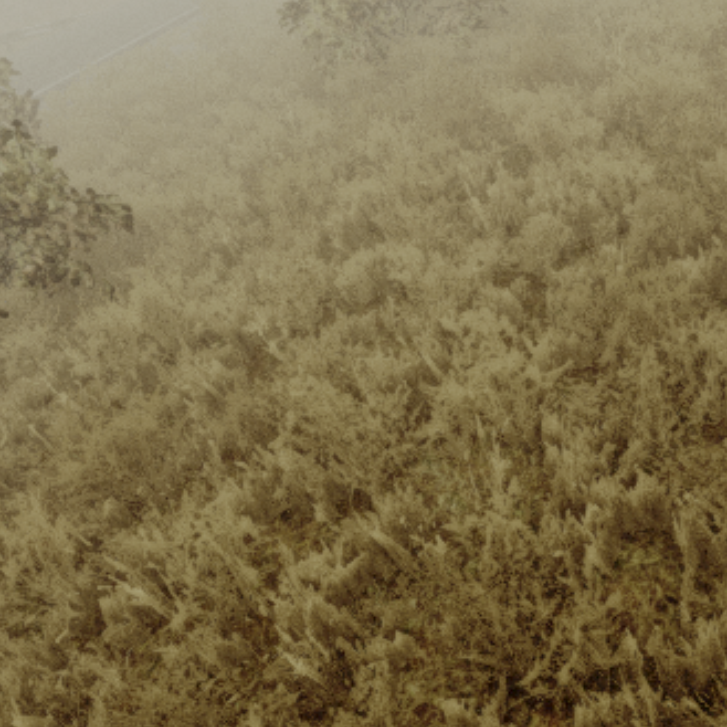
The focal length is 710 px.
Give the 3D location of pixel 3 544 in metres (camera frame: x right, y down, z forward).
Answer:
(-1.96, 0.95, 4.22)

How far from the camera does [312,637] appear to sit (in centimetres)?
301

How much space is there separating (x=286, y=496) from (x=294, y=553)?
297mm

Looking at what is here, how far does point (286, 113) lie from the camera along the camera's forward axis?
820cm

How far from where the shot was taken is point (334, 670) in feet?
10.6

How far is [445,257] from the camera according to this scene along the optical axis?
5.29 metres

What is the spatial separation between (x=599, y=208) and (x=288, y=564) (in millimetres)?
3097

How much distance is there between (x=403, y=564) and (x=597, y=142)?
368 centimetres

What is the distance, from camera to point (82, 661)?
3.67m

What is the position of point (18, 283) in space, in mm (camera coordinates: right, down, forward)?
(-2844, -705, 6086)

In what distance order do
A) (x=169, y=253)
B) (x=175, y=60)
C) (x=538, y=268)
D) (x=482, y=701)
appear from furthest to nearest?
(x=175, y=60) → (x=169, y=253) → (x=538, y=268) → (x=482, y=701)

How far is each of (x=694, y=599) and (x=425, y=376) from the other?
184 centimetres

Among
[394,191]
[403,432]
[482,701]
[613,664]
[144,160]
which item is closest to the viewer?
[613,664]

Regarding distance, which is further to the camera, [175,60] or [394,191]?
[175,60]

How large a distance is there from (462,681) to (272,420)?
1.69 metres

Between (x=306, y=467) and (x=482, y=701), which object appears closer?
(x=482, y=701)

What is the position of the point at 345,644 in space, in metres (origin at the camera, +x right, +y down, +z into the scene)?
(-0.06, 1.12, 3.08)

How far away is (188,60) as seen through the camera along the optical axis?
12244 millimetres

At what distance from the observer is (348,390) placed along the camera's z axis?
4366 mm

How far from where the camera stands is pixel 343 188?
5737 millimetres

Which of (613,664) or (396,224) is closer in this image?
(613,664)

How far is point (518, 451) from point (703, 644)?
143 cm

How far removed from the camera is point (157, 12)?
58.2 feet
